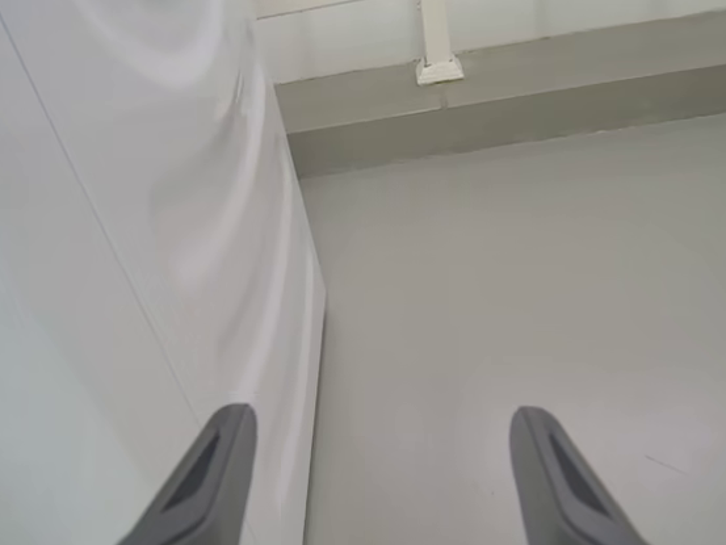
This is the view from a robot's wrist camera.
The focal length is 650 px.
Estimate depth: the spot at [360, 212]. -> Approximately 36.8 inches.
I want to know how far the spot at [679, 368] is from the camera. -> Approximately 22.7 inches.
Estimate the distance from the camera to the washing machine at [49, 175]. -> Approximately 8.9 inches.
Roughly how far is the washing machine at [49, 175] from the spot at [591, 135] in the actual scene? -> Approximately 36.0 inches.
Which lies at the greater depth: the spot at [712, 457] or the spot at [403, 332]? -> The spot at [403, 332].
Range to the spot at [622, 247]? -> Approximately 29.7 inches.
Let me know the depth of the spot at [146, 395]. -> Approximately 10.5 inches.
